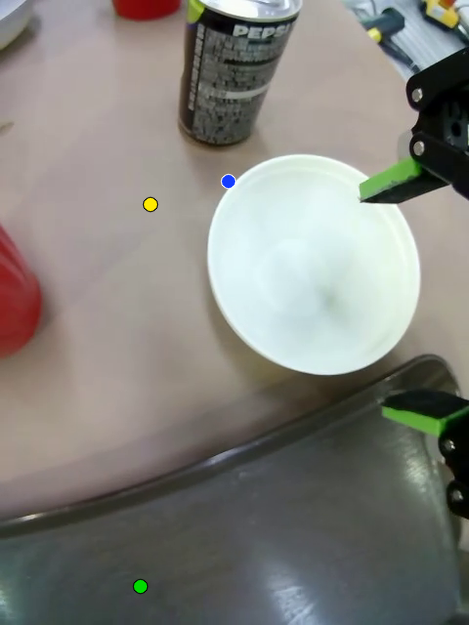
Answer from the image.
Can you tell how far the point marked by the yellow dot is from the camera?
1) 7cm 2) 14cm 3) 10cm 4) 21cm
4)
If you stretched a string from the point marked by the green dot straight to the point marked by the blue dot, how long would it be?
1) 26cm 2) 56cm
1)
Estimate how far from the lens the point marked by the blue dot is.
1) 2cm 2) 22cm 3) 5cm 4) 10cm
2)
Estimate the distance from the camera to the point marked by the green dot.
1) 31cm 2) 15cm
2)
